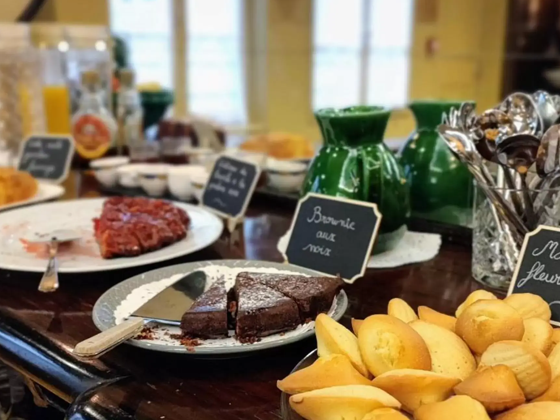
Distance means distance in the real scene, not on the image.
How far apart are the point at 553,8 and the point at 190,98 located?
3.24 metres

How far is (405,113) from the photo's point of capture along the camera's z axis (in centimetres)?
118

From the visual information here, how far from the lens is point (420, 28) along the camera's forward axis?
471 cm

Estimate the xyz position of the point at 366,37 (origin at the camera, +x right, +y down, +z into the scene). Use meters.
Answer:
(0.55, -1.09, 4.43)

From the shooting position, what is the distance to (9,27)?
1743mm

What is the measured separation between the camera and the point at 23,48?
68.0 inches

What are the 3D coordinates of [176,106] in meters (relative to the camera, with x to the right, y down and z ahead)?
(-0.52, -0.52, 3.57)

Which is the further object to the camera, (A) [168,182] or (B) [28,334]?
(A) [168,182]

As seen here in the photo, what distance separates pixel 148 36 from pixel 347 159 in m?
2.88

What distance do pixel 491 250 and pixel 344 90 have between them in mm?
3603

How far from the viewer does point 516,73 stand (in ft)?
15.4

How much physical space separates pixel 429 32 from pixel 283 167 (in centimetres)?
384

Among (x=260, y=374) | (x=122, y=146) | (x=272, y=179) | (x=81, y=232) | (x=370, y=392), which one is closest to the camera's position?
(x=370, y=392)

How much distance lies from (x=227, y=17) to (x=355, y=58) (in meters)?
0.96

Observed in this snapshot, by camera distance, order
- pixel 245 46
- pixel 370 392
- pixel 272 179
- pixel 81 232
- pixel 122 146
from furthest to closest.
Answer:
pixel 245 46 > pixel 122 146 > pixel 272 179 > pixel 81 232 > pixel 370 392

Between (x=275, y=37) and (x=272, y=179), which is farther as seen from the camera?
(x=275, y=37)

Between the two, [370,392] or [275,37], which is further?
[275,37]

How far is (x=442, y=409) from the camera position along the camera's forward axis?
0.43 meters

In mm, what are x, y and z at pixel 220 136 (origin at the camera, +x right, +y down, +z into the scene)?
(-142, -174, 1679)

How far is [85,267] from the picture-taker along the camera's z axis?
835mm

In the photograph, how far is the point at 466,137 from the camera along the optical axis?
0.75 metres

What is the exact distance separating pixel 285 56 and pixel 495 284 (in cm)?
334

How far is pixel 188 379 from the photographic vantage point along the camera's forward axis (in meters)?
0.60
